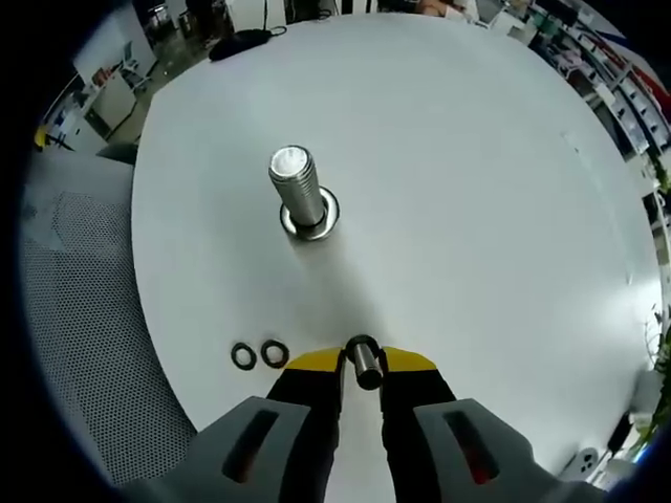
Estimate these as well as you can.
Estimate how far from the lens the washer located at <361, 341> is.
122mm
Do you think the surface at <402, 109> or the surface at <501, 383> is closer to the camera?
the surface at <501, 383>
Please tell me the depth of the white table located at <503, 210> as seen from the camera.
154mm
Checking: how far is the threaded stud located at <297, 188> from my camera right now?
88mm
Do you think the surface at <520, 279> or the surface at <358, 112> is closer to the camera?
the surface at <520, 279>
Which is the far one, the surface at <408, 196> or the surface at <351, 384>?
the surface at <408, 196>
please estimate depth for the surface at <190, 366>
117mm
